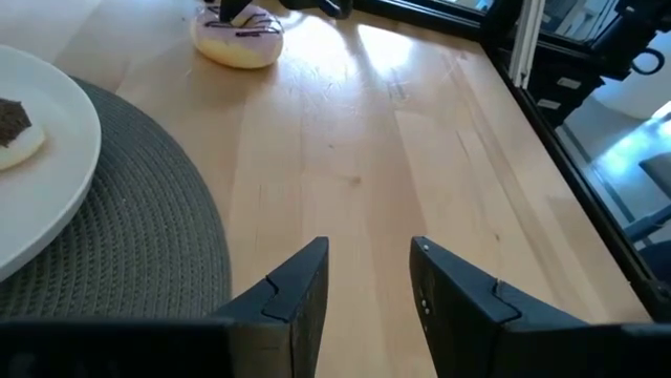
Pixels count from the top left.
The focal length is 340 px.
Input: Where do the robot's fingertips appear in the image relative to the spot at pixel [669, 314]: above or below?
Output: above
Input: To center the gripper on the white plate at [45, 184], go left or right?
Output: left
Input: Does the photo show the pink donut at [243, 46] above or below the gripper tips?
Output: above
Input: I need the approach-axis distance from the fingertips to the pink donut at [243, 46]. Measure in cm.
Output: 22.9
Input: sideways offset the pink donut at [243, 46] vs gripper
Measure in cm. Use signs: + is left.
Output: 9.5
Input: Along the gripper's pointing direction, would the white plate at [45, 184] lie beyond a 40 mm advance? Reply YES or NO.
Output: YES
